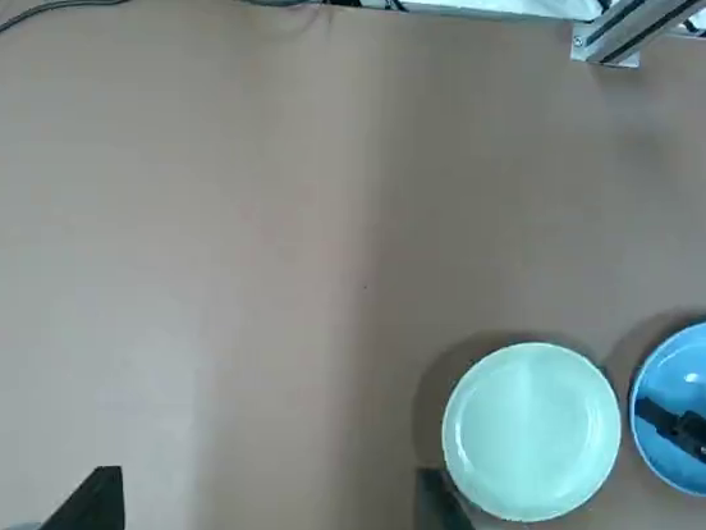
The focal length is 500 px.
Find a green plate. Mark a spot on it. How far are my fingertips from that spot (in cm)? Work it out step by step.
Where the fingertips would meet: pixel (272, 475), depth ≈ 15.6 cm
Green plate: pixel (531, 430), depth ≈ 55.4 cm
Ahead = object depth - fingertip depth = 55.4 - 15.6 = 39.8 cm
Right of the fingertips ≈ 26.9 cm
Down from the fingertips ≈ 8.0 cm
Straight-line distance = √(ahead² + right² + down²) = √(39.8² + 26.9² + 8.0²) = 48.7 cm
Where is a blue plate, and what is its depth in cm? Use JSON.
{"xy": [683, 371], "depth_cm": 56.0}
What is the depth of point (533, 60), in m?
0.536
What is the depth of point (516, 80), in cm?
53.7
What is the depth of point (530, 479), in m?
0.554
